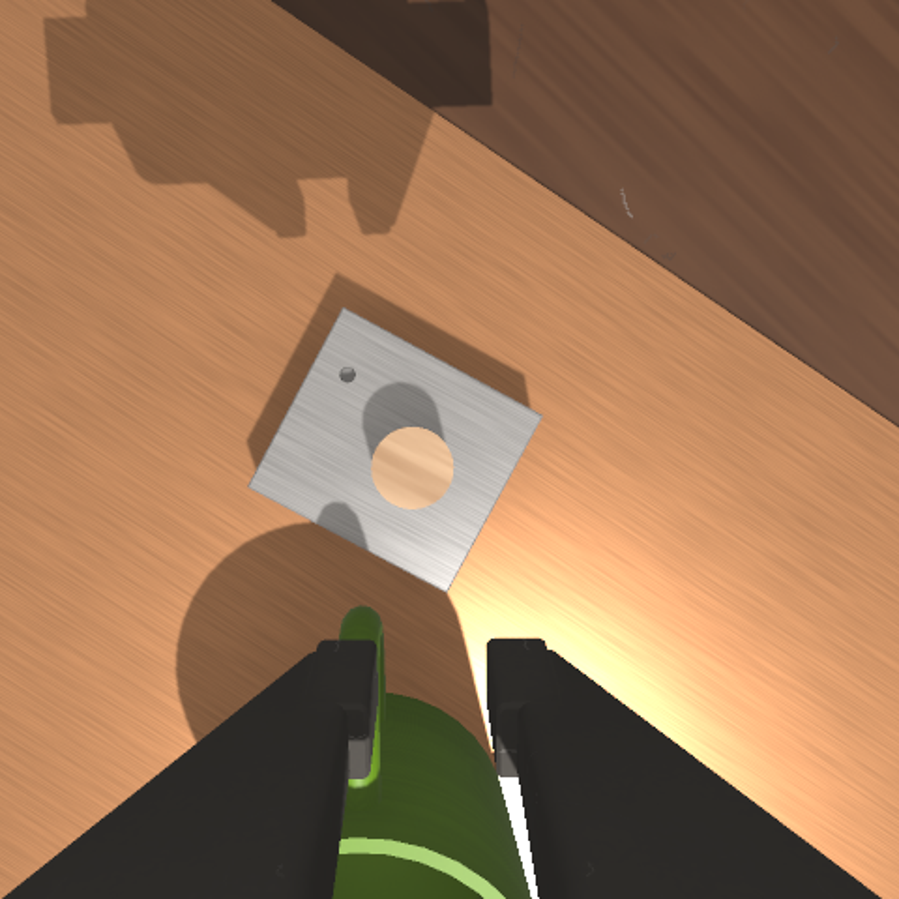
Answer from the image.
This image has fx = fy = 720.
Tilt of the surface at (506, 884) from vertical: 0°
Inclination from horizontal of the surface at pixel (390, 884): 0°
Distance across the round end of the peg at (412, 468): 0.8 in
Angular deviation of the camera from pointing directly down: 4°
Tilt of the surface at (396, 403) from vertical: 90°
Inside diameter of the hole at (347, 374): 0.2 in
